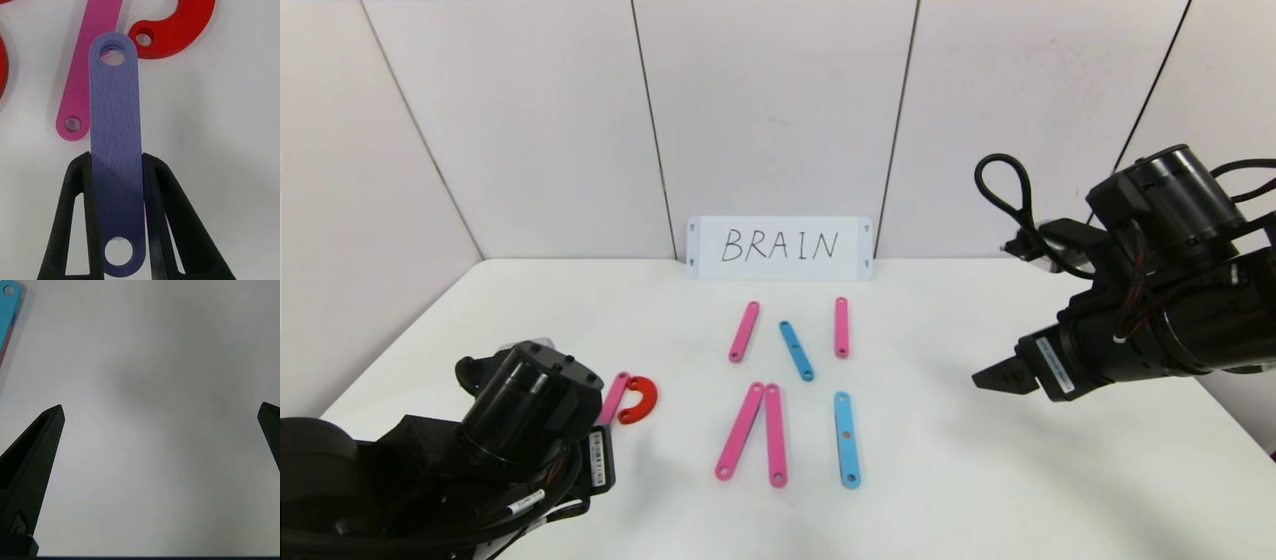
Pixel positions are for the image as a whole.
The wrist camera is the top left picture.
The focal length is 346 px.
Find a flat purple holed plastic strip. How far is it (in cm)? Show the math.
Pixel: (115, 150)
Edge pixels: (91, 156), (142, 153)
Span in the image = √((142 - 91)² + (156 - 153)²) = 51 px
Physical span ≈ 1.7 cm
Depth = focal length · physical span / span in the image = 346 · 1.7 / 51 = 11.5 cm
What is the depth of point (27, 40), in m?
0.185
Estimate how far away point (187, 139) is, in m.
0.190
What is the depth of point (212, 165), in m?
0.190
